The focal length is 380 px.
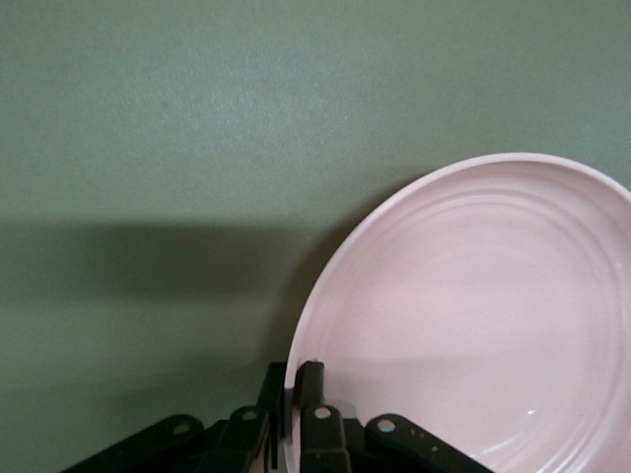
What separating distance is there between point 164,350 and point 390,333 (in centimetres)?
9.0

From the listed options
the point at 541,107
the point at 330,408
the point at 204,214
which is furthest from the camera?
the point at 541,107

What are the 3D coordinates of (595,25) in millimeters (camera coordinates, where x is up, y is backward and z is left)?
(94, -166, -121)

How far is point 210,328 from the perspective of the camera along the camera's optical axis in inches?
5.85

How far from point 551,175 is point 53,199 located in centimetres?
18.7

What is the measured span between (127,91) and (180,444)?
11.4 centimetres

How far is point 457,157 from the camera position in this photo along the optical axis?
0.529 ft

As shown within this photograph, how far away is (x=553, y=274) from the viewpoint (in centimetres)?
16.9

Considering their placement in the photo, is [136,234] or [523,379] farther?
[523,379]

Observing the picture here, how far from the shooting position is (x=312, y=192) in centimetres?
15.0

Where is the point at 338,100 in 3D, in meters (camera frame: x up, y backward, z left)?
(0.054, -0.146, -0.008)

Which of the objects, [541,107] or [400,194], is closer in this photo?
[400,194]

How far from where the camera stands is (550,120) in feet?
0.55

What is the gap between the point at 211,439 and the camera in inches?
4.43

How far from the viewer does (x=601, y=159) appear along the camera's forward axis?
0.583 feet

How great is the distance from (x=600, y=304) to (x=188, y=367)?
183 mm

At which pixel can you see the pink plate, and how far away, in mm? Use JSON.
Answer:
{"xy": [473, 315], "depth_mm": 167}

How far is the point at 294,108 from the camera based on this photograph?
0.14 metres
